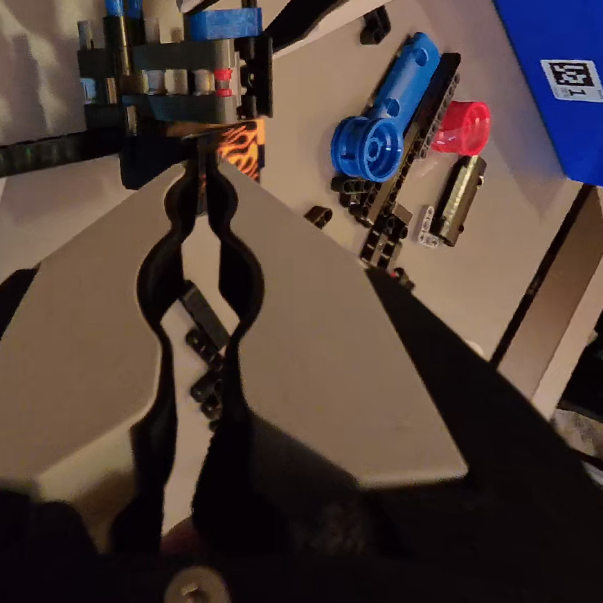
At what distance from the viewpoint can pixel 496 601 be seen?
0.192 ft

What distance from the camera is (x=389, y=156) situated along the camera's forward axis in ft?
0.926

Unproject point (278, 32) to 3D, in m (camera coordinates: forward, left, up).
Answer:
(0.155, 0.007, 0.080)

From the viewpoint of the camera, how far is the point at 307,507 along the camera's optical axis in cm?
7.6

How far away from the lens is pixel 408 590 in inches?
2.26

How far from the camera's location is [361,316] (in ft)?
0.295

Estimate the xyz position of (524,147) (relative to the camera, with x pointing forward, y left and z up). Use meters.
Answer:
(0.423, -0.154, 0.116)

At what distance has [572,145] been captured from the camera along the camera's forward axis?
44.2cm

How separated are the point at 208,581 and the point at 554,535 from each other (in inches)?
1.45

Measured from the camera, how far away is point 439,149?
0.337 m

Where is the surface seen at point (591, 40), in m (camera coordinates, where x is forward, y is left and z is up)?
(0.331, -0.160, 0.152)

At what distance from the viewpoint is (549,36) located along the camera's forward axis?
34.4 cm

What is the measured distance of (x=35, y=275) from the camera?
8.7 cm
